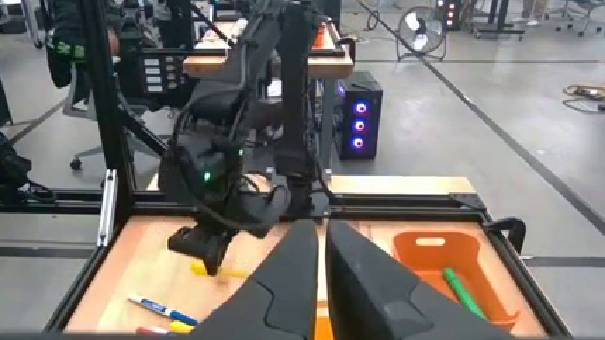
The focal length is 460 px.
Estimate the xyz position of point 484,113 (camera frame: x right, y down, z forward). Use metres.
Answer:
(1.503, -0.471, 3.848)

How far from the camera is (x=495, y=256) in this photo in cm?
81.5

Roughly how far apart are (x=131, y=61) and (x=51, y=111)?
180.2 centimetres

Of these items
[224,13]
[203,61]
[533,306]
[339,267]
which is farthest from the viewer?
[224,13]

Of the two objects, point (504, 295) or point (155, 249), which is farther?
point (155, 249)

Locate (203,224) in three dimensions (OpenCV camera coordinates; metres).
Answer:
(-0.132, 0.072, 0.597)

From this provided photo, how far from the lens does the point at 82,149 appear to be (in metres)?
2.97

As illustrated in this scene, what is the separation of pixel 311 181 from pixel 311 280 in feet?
2.70

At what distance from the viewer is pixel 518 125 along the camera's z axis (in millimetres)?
3597

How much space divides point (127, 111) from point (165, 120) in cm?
258.8

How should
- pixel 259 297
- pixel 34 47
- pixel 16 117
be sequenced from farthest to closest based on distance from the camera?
pixel 34 47
pixel 16 117
pixel 259 297

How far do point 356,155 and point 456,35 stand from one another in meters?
3.49

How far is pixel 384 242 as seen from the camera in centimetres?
84.3

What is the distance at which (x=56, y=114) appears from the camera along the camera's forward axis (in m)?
3.55

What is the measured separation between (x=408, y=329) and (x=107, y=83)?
82.4 centimetres

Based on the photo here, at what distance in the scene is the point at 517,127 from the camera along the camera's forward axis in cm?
356.6

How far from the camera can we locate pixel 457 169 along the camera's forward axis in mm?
2903

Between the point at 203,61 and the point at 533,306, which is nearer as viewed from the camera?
the point at 533,306

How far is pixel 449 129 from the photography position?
3.50 meters

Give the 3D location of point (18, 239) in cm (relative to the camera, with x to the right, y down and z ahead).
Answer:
(-141.3, 34.7, 217.7)

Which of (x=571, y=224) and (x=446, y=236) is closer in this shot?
(x=446, y=236)

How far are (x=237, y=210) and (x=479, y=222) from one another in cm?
51.2

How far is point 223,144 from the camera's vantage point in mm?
555
